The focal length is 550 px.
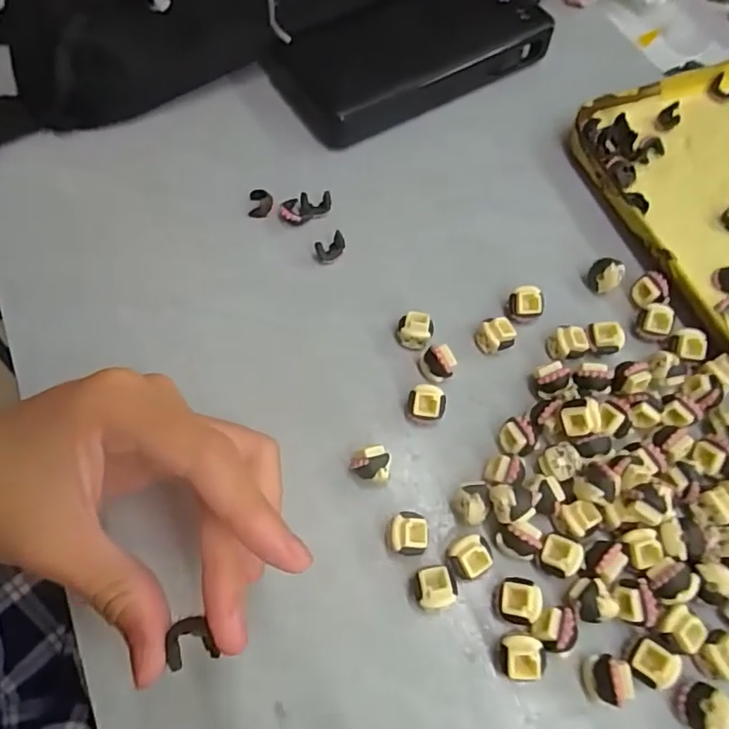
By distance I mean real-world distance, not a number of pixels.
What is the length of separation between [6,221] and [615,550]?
316 mm

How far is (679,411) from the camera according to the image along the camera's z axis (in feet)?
0.77

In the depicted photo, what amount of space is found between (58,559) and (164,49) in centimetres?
27.9

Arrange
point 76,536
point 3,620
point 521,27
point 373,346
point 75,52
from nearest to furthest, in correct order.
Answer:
point 76,536, point 373,346, point 75,52, point 521,27, point 3,620

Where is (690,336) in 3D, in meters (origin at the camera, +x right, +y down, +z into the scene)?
(0.149, -0.013, 0.252)

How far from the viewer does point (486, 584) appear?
8.57 inches

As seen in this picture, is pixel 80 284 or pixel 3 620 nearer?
pixel 80 284

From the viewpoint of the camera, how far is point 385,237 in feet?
0.94

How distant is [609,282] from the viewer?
0.27 metres

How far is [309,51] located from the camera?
318mm

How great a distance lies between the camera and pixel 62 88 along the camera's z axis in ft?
0.98

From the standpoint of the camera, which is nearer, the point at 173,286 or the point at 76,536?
the point at 76,536

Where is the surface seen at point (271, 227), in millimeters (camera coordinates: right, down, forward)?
(-49, -72, 289)

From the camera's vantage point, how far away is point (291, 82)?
325 mm

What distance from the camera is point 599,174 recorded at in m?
0.29

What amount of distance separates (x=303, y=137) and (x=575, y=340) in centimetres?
18.9

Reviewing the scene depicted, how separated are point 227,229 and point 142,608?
189 millimetres

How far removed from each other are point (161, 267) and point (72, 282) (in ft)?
0.14

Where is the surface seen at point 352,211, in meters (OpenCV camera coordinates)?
(-0.006, -0.081, 0.290)

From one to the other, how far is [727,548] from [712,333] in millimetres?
96

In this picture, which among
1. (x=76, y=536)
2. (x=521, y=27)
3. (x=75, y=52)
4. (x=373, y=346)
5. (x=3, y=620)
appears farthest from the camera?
(x=3, y=620)

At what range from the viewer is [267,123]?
1.055 feet

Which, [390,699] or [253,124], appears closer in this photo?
[390,699]
